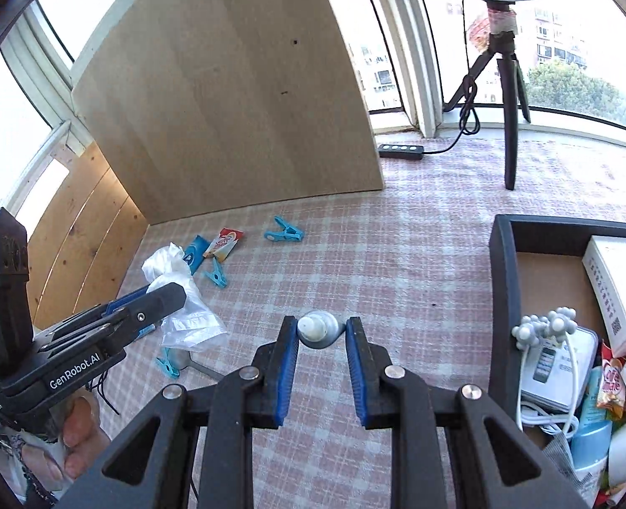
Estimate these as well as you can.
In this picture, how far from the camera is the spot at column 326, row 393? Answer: 21.5cm
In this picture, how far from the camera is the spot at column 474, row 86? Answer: 20.1cm
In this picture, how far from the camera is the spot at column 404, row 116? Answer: 35.5cm
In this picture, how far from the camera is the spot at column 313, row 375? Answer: 22.9cm
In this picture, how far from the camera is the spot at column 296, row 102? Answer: 25.8cm
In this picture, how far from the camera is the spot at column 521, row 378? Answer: 11.9cm
